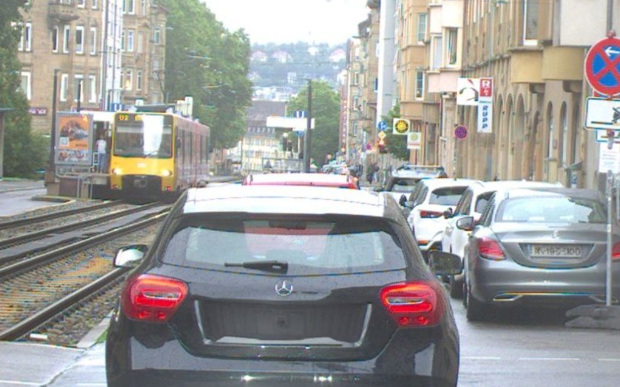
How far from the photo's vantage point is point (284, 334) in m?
14.8

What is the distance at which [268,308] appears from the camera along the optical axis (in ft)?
41.8

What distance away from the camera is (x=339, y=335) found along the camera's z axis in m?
12.8

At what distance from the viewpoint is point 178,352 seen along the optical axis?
1274cm

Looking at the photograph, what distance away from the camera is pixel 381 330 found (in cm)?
1263

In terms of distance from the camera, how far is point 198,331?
1277 cm

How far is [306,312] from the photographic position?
12708 mm

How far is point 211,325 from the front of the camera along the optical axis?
12.7 m
